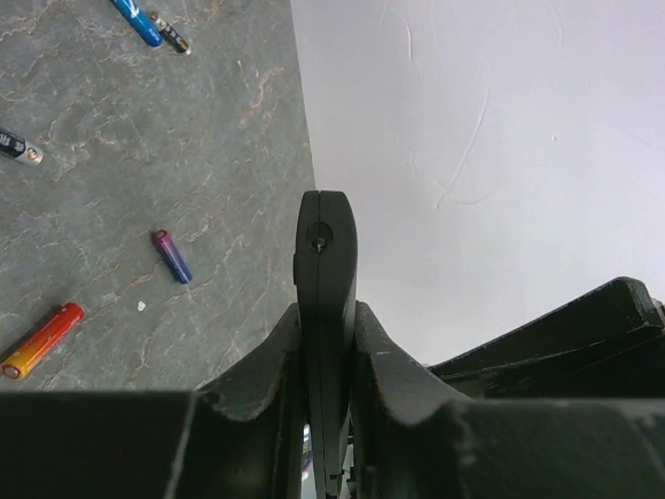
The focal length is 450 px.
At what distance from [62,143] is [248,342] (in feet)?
0.823

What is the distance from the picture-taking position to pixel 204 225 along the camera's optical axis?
1.208 feet

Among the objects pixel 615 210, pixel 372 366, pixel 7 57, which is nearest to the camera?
pixel 372 366

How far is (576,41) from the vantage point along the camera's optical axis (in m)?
0.631

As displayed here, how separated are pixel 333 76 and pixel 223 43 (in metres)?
0.301

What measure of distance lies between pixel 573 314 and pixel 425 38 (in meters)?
0.598

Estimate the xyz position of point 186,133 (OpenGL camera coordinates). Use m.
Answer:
(-0.114, 0.090, -0.351)

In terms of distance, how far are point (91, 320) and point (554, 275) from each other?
690mm

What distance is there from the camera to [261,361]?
0.096 meters

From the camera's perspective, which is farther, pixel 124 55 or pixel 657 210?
pixel 657 210

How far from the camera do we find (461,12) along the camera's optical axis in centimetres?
64.7

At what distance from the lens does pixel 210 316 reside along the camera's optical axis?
365mm

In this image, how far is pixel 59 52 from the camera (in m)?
0.235

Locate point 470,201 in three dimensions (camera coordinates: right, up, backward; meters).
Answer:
(0.221, 0.077, -0.717)

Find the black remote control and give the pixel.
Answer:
(327,267)

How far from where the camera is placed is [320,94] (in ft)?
2.324

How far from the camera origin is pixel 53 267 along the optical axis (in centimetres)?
22.1

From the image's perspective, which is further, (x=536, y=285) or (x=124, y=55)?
(x=536, y=285)
